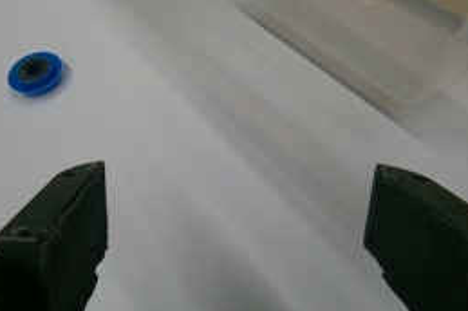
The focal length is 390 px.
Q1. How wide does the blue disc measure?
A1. 1.1 in

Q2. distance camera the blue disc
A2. 8.4 in

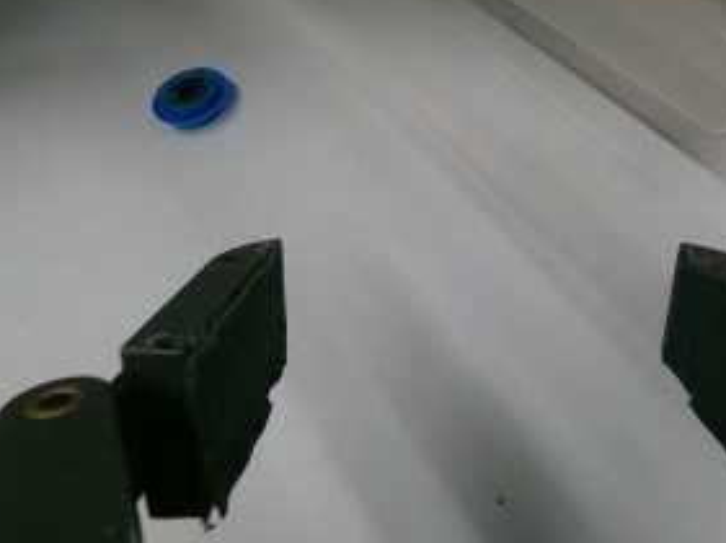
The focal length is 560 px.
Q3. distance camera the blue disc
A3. 8.4 in

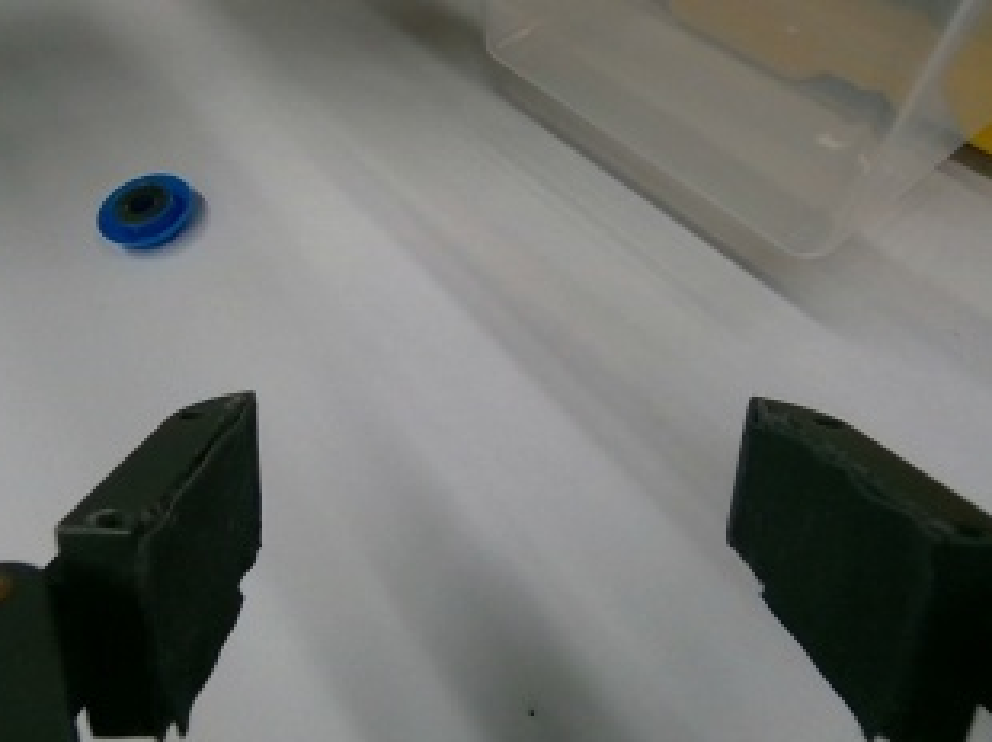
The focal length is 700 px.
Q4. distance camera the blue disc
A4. 8.3 in

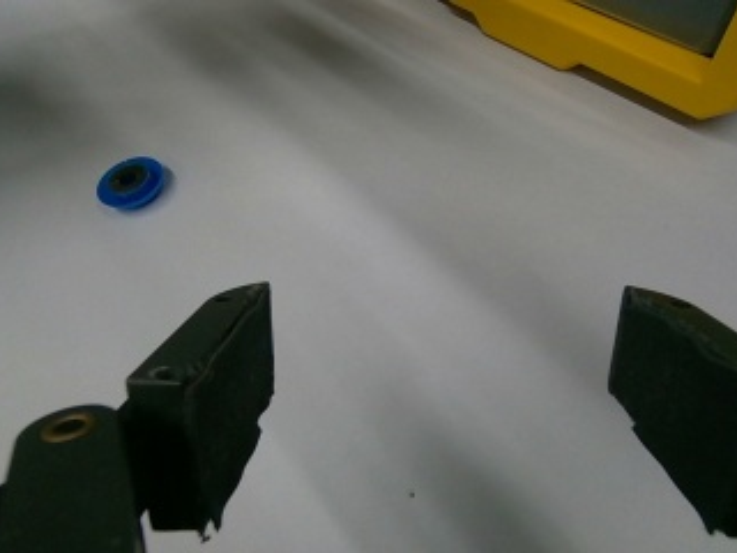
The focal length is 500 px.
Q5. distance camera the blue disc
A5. 8.6 in

